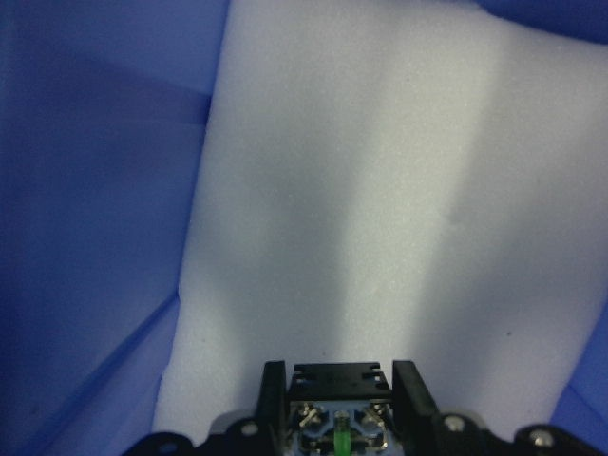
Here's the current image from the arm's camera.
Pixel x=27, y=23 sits 6.8 centimeters from the camera.
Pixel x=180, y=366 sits 19.5 centimeters from the camera.
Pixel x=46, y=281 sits 9.1 centimeters from the camera.
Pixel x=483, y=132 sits 17.2 centimeters from the camera.
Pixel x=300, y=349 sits 19.3 centimeters from the camera.
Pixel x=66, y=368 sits 10.8 centimeters from the camera.
